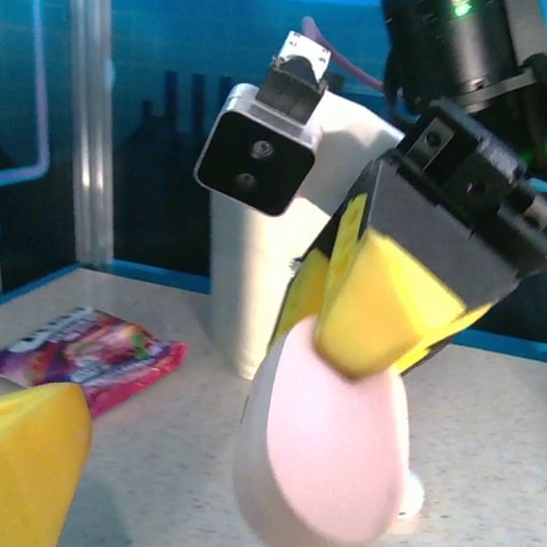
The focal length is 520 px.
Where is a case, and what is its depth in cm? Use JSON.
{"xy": [323, 440], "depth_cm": 11.9}
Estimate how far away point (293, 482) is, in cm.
11.0
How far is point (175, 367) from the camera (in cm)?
54.1
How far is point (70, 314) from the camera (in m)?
0.546
